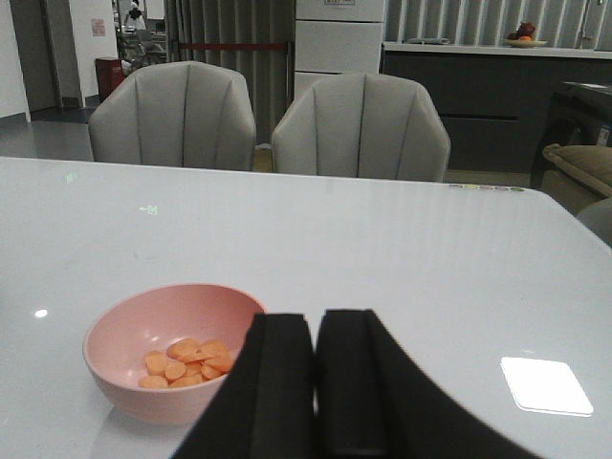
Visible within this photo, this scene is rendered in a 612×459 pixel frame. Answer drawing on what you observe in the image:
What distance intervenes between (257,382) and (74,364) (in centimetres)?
38.0

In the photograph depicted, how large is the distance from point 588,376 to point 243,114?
3.348 feet

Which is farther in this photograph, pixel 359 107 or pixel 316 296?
pixel 359 107

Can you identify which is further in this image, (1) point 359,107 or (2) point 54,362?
(1) point 359,107

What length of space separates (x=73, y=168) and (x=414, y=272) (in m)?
0.698

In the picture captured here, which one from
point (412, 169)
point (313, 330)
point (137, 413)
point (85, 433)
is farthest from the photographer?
point (412, 169)

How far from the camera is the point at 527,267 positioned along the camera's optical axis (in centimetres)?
58.7

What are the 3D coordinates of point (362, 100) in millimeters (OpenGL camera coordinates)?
(161, 315, -1264)

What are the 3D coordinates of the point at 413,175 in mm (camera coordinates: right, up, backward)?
(281, 109, -1195)

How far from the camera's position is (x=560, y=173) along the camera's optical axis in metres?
1.324

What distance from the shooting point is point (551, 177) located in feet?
4.537

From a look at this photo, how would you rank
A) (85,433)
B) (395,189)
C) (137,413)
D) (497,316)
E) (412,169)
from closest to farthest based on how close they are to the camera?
1. (137,413)
2. (85,433)
3. (497,316)
4. (395,189)
5. (412,169)

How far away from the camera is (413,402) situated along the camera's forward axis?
7.7cm

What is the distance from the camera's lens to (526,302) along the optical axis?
1.682ft

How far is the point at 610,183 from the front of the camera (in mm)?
1127

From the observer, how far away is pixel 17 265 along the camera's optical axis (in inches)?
22.04

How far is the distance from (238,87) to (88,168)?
20.26 inches

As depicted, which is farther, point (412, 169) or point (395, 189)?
point (412, 169)

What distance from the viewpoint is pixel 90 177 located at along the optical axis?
2.865ft

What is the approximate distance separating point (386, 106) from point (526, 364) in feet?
3.008

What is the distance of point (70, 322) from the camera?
457 millimetres

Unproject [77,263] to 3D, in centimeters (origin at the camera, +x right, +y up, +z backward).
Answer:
(-27.0, -5.4, -56.9)

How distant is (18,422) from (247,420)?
0.353 metres
